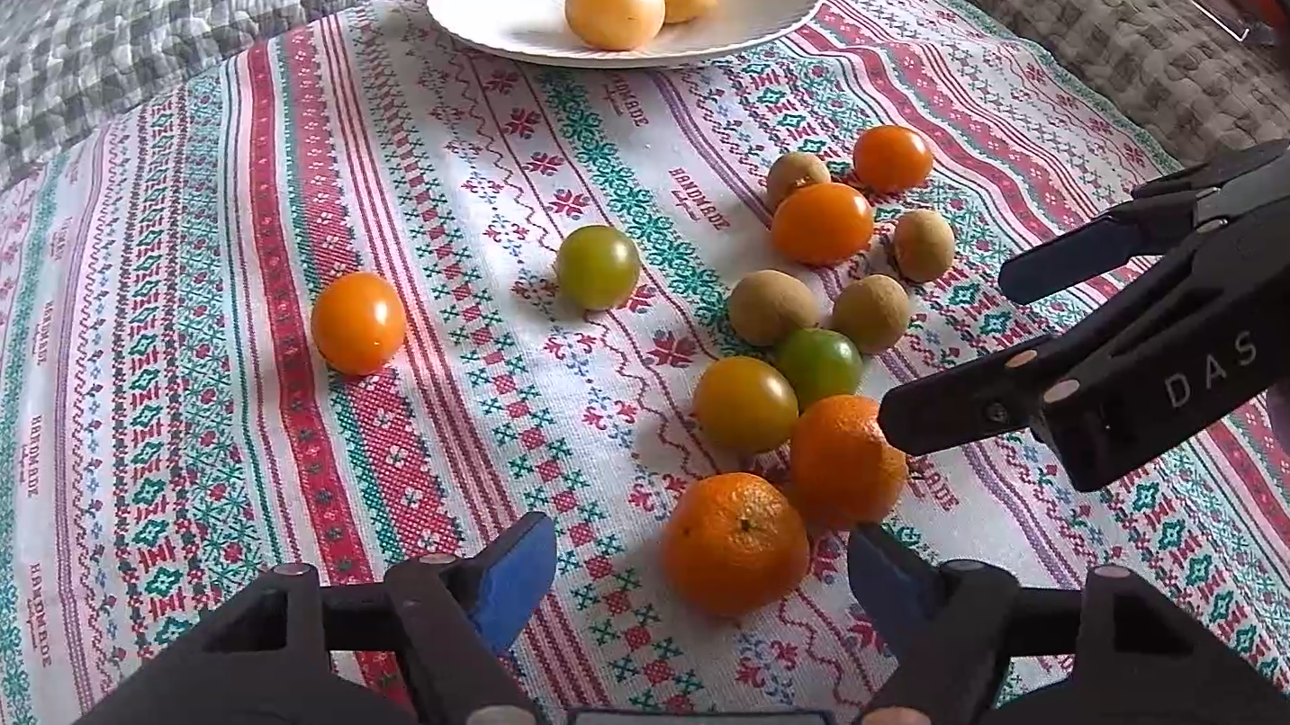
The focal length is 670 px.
Looking from the bottom of the picture upward, is the yellow fruit near 612,4 seen later than the large orange fruit near 732,544?
a: yes
b: no
a: yes
If one arm comes in from the left edge of the photo and another from the right, which arm is farther from the striped patterned cloth near 182,447, left or right?
a: right
b: left
a: right
Cutting a taut straight cable from the camera to each object, which object, the large orange fruit near 732,544 or the yellow fruit near 612,4, gets the longer cable?
a: the large orange fruit
b: the yellow fruit
b: the yellow fruit
